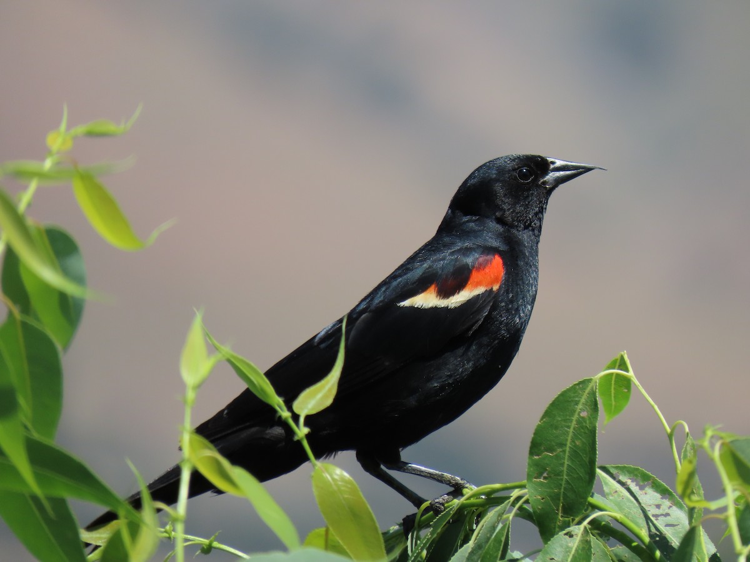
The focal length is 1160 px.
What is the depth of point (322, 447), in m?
0.38
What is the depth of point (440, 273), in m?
0.41
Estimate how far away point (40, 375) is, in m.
0.20
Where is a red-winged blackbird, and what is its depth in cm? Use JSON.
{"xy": [406, 338], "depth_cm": 38.8}
